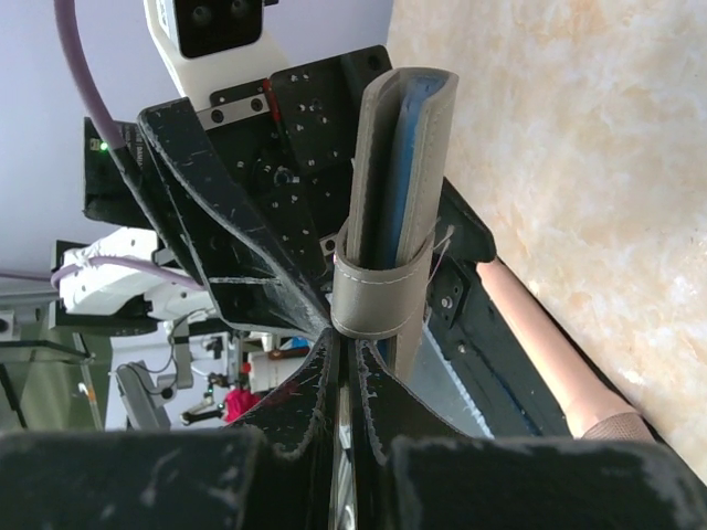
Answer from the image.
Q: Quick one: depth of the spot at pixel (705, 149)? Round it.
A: 11 inches
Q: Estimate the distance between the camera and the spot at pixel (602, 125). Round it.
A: 13 inches
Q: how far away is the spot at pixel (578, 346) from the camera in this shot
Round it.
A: 15 inches
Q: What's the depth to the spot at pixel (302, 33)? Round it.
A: 27 inches
